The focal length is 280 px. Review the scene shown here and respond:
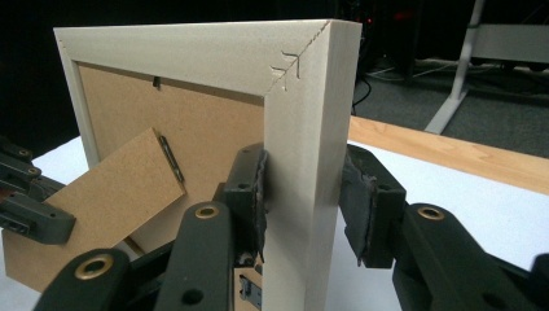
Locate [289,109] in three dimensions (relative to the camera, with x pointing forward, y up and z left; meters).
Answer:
(0.083, 0.013, -0.005)

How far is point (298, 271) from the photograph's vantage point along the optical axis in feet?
0.303

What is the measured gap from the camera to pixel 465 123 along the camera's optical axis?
4.476 feet

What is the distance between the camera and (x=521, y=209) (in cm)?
24.9

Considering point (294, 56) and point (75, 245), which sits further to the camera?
point (75, 245)

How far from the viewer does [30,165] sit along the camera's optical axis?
0.687ft

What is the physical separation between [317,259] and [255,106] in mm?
56

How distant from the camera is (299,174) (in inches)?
3.36

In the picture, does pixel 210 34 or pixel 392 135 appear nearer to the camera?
pixel 210 34

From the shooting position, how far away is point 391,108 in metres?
1.558

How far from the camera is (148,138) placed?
0.169m

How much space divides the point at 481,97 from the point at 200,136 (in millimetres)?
1820

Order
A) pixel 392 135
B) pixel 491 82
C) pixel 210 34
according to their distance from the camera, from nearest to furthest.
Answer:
1. pixel 210 34
2. pixel 392 135
3. pixel 491 82

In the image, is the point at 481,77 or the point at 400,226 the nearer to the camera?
the point at 400,226

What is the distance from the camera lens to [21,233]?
0.178m

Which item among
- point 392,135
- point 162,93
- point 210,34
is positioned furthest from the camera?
point 392,135

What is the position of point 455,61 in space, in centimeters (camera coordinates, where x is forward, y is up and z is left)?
(173.2, 58.0, -112.4)

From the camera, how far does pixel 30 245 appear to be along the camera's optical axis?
19.9 centimetres

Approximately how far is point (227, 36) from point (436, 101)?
5.679 feet

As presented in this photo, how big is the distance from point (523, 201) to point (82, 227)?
36.4 centimetres

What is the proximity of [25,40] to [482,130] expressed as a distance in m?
1.723

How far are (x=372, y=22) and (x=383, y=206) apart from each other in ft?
6.784

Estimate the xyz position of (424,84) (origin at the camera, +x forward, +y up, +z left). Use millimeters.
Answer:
(1681, 422, -902)
